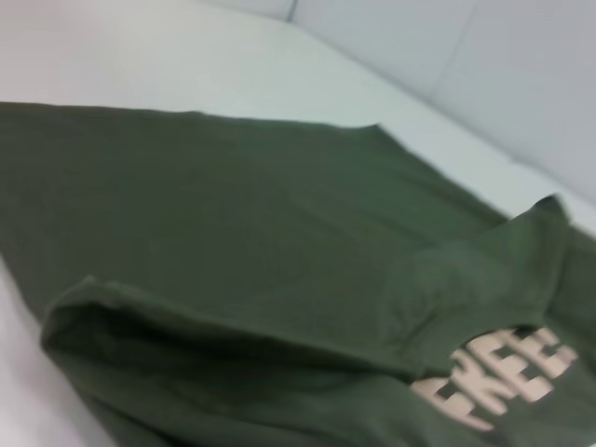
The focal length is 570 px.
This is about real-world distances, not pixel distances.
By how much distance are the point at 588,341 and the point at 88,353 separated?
34.8 centimetres

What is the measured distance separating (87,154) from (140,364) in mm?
204

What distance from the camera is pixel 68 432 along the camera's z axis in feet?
0.728

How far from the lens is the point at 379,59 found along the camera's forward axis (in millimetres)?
1069

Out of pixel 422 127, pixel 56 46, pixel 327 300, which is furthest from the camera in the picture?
pixel 422 127

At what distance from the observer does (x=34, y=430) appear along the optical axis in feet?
0.714

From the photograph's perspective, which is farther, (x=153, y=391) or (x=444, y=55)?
(x=444, y=55)

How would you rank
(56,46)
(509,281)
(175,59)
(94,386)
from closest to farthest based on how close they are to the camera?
(94,386)
(509,281)
(56,46)
(175,59)

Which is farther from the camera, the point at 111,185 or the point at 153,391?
the point at 111,185

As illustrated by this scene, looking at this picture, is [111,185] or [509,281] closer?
[111,185]

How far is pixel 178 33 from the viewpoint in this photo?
0.793m

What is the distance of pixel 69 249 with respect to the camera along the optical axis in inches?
12.26

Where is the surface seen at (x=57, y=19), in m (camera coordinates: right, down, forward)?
(-0.272, -0.241, 0.663)

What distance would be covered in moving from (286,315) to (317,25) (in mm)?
941

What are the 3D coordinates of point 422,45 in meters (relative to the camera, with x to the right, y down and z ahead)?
(0.229, -0.322, 1.008)

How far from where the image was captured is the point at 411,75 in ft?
3.381

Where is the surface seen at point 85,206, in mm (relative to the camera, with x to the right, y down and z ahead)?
(-126, -13, 349)

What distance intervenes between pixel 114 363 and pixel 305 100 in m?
0.557

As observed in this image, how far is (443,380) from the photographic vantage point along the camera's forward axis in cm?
32.7

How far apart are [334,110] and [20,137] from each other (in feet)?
1.475

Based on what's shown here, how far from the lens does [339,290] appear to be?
36.8cm

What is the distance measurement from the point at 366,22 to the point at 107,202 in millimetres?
846

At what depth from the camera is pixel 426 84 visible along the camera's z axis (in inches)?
39.91
